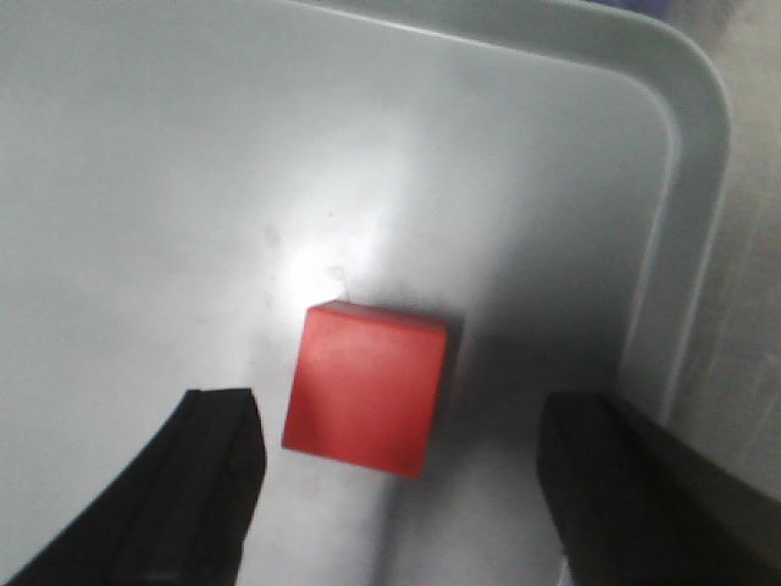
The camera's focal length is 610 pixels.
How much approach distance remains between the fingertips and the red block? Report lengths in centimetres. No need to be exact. Something like 3 cm.
